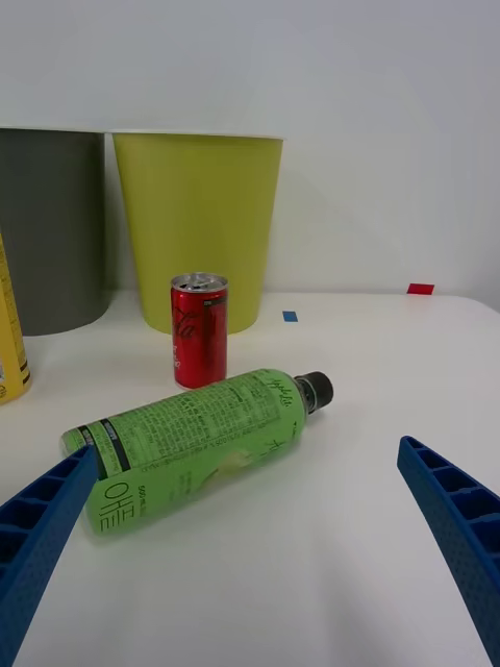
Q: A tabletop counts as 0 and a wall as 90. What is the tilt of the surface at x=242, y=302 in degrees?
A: 86 deg
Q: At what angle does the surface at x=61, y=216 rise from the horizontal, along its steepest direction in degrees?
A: 86 deg
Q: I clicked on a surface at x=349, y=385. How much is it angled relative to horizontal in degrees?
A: 0 deg
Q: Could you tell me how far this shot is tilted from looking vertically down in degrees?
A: 65 deg
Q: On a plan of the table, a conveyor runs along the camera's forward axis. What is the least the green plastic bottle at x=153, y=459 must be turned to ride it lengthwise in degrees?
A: 54 deg
